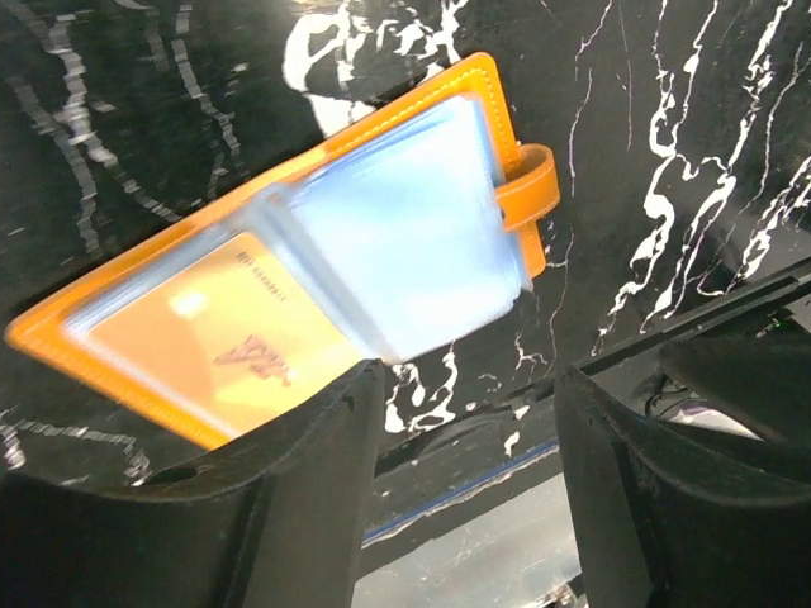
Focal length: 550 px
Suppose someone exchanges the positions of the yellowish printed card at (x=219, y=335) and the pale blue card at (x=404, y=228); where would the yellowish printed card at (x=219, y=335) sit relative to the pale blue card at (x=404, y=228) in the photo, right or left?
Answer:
Right.
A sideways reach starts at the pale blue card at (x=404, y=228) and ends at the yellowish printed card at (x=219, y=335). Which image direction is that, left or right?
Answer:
Left.
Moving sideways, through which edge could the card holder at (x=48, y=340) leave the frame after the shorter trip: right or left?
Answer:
Left.
